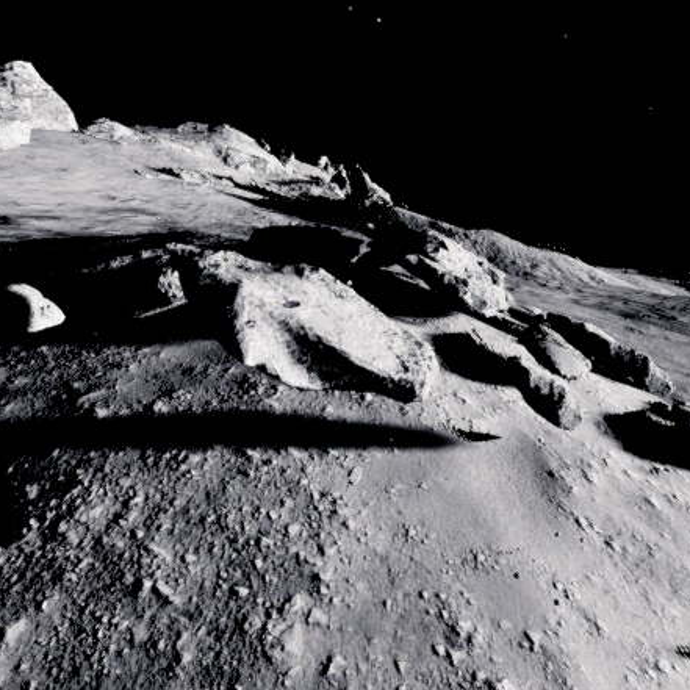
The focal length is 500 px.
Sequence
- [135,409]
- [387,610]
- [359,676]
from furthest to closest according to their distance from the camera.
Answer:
[135,409]
[387,610]
[359,676]

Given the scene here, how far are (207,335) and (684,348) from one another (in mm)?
8632

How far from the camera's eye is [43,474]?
295 centimetres

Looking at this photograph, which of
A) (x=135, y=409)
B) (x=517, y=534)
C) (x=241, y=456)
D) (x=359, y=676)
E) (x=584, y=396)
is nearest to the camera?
(x=359, y=676)

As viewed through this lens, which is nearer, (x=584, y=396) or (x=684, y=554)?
(x=684, y=554)

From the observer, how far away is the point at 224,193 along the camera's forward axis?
39951 mm

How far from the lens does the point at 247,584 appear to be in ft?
7.59

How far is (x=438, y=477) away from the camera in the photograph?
3.05 metres

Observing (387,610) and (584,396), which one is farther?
(584,396)

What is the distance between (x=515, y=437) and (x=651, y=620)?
155cm

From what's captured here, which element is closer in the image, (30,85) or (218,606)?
(218,606)

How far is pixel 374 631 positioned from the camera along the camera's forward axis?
6.91 feet

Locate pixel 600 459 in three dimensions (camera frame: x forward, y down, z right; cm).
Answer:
(367, 88, 197)

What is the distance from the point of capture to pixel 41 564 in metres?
2.41

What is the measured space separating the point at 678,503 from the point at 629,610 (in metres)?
1.44

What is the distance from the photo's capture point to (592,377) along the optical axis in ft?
18.4

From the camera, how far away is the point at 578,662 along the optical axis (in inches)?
78.6

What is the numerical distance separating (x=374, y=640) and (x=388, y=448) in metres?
1.36

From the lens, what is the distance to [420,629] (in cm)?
211

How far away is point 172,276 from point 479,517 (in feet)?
7.92

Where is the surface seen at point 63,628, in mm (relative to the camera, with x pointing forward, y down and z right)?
(2134, 1132, -1108)

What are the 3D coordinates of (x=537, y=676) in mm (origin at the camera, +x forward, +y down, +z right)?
(1938, 1329, 776)

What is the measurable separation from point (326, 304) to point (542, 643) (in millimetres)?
1764
